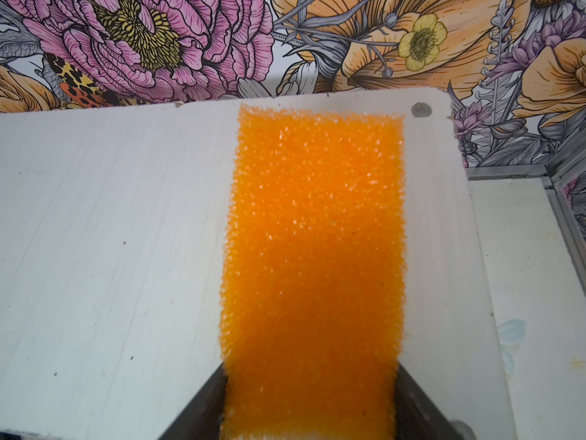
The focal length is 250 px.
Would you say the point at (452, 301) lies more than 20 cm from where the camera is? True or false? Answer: False
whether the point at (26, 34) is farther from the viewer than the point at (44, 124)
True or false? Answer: True
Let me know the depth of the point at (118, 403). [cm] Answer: 11.6 cm
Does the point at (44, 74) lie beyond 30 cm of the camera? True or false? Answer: True
